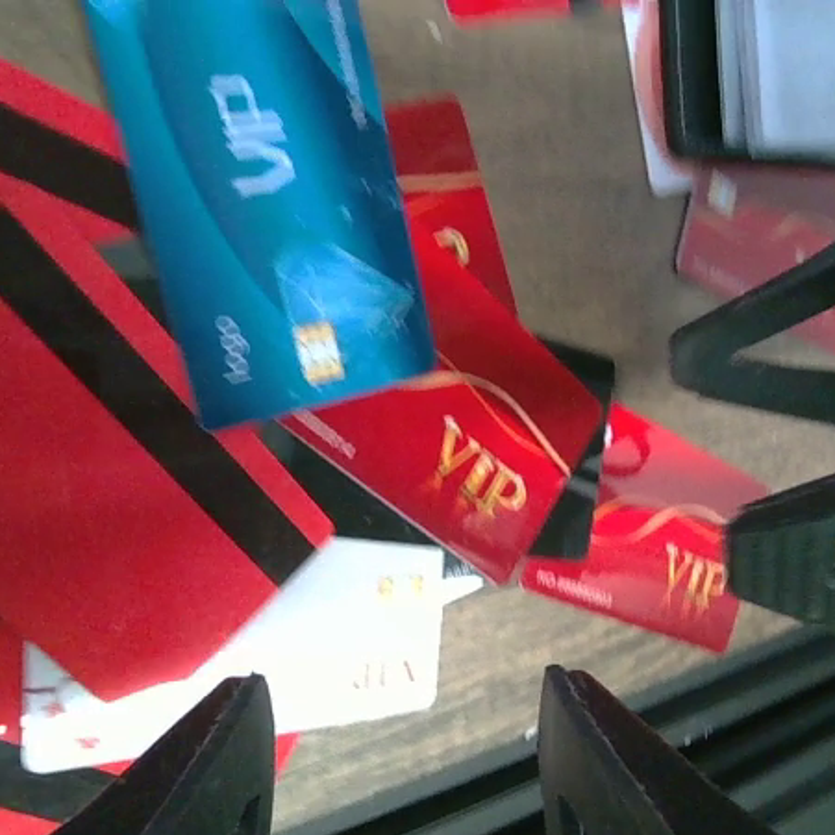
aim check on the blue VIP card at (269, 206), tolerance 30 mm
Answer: No.
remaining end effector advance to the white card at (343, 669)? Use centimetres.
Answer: 5.1 cm.
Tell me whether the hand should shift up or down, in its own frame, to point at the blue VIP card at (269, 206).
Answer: Up.
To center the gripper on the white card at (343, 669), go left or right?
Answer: Left.
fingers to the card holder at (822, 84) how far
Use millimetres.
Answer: 212 mm.
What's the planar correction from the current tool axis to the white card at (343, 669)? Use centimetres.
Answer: Left: 1.4 cm and down: 3.7 cm.
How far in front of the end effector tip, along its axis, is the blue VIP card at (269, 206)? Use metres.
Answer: 0.076 m.
